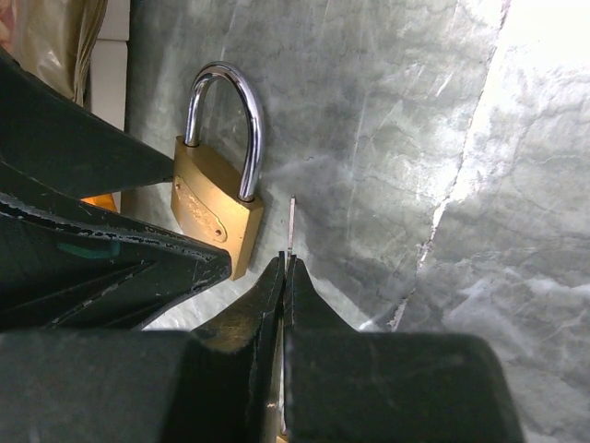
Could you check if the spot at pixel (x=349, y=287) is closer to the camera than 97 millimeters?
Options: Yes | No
No
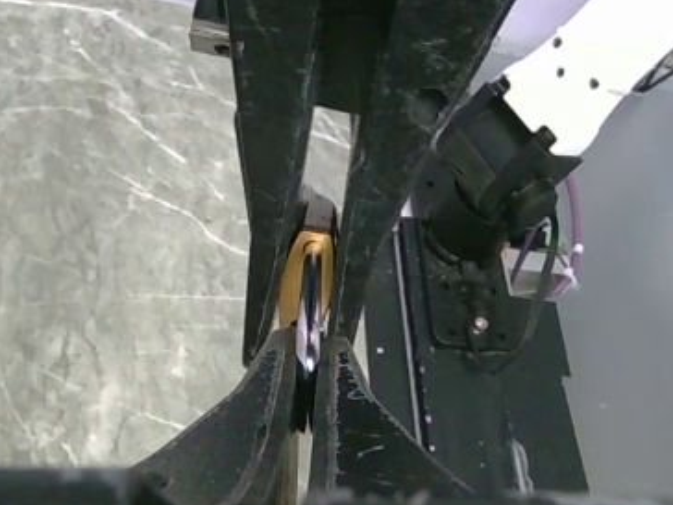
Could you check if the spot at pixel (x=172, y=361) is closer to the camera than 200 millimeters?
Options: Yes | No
No
